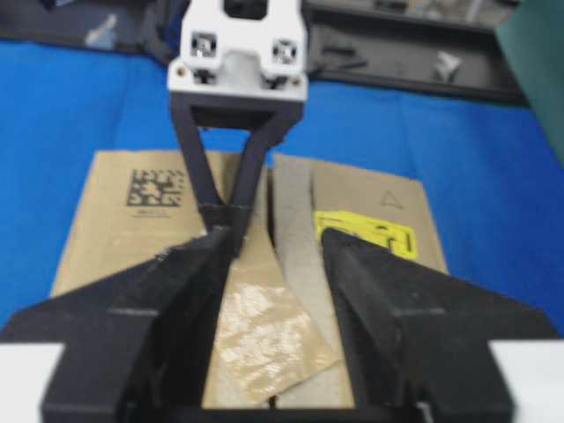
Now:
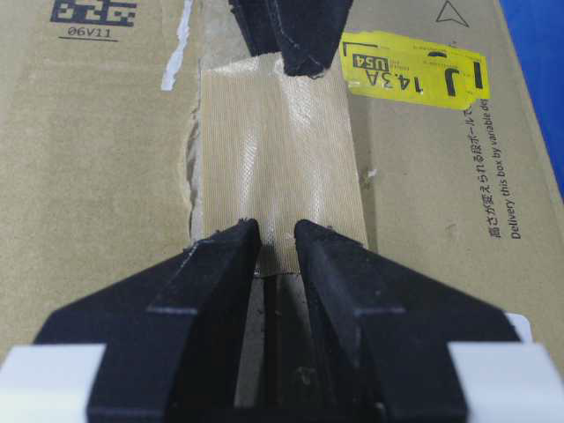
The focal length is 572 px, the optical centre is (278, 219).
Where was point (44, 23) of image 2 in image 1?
[122, 207]
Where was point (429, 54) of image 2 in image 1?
[376, 227]
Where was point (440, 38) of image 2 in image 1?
[383, 216]
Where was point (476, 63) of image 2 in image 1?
[407, 234]
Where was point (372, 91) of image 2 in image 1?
hidden
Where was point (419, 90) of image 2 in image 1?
hidden
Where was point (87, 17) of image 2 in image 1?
[150, 202]
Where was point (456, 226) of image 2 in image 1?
hidden
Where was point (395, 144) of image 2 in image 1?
hidden
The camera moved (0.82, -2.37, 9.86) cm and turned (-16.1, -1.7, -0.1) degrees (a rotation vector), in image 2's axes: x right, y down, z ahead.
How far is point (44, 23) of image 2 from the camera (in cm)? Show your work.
Same point in image 1: (122, 207)
Lens distortion: small
Corrected for the turn = (122, 207) rotated by (16.1, 1.7, 0.1) degrees = (133, 41)
Disparity in x = 133 - 44 = 89 px
Pixels from centre = 133 - 278 = -145 px
Depth = (focal length * move right - pixels from centre * move ahead) / disparity = (572 * 0.82 - (-145) * 9.86) / 89 = (469.04 - (-1429.7)) / 89 = 1898.74 / 89 = 21.3 cm
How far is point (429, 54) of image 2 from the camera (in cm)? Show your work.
Same point in image 1: (376, 227)
Lens distortion: small
Corrected for the turn = (376, 227) rotated by (16.1, 1.7, 0.1) degrees = (398, 62)
Disparity in x = 398 - 429 = -31 px
Pixels from centre = 398 - 278 = 120 px
Depth = (focal length * move right - pixels from centre * move ahead) / disparity = (572 * 0.82 - 120 * 9.86) / (-31) = (469.04 - 1183.2) / (-31) = -714.16 / (-31) = 23.0 cm
